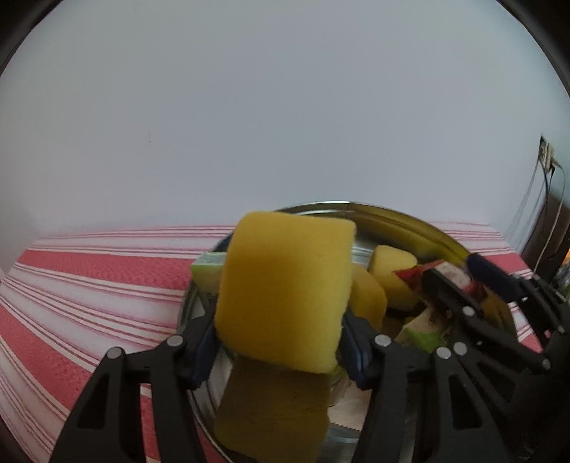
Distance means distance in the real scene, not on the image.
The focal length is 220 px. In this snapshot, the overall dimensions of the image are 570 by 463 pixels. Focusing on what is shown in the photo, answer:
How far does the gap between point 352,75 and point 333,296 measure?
11.92 inches

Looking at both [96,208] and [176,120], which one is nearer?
[176,120]

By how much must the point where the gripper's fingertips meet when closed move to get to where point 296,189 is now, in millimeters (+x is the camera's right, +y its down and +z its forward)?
(23, -111, 212)

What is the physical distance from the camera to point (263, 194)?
13.67 inches

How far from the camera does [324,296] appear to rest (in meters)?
0.077

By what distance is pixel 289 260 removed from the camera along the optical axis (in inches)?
3.18

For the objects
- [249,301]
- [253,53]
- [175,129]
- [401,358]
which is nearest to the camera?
[401,358]

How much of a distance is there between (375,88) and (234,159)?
239 mm

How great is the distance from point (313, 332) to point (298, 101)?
290 mm

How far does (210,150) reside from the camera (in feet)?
0.993

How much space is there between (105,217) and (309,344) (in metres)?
0.492

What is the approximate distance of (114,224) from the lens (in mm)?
375

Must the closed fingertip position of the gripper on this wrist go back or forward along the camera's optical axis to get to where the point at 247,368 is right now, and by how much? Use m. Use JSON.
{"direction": "back", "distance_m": 0.044}

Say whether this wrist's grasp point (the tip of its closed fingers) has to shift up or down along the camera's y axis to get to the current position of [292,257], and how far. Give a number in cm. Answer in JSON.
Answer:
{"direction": "up", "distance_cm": 2.7}

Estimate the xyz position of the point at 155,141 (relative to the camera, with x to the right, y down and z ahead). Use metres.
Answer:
(-0.202, -0.153, 0.285)

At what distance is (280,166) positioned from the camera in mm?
321

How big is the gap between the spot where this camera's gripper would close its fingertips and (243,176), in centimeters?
24.5

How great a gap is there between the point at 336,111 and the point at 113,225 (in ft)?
1.581

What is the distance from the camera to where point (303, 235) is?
8.6 centimetres

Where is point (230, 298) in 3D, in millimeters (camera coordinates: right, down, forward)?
(-20, 24, 84)

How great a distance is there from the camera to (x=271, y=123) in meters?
0.281

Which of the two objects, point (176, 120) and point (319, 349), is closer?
point (319, 349)

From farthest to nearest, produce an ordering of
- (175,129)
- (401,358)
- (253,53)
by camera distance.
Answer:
(175,129)
(253,53)
(401,358)

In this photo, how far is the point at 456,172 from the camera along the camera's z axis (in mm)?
317

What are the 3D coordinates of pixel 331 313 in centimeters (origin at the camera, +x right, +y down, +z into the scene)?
(1.8, 2.8, 7.7)

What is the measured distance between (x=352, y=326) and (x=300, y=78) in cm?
29.7

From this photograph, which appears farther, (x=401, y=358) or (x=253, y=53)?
(x=253, y=53)
